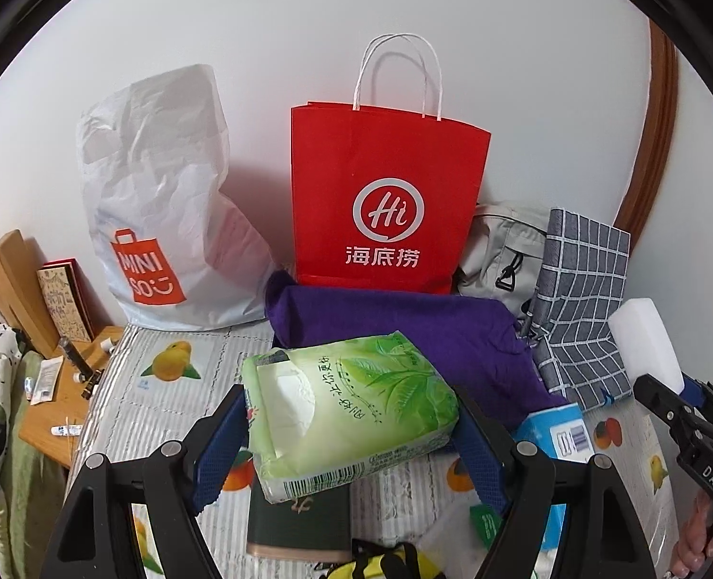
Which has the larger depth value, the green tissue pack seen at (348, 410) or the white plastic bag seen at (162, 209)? the white plastic bag
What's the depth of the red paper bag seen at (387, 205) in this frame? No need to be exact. about 33 cm
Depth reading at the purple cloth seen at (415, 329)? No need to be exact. about 40 cm
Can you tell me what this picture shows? A two-fingered gripper holds a light green packet above a fruit-patterned surface with shopping bags, cloths and other household items set against a pale wall.
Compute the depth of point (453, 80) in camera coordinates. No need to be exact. about 34 cm
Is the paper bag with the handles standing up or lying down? It is standing upright against the wall.
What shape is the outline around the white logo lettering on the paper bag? It is a round ring, like a circle.
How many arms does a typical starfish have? Five arms
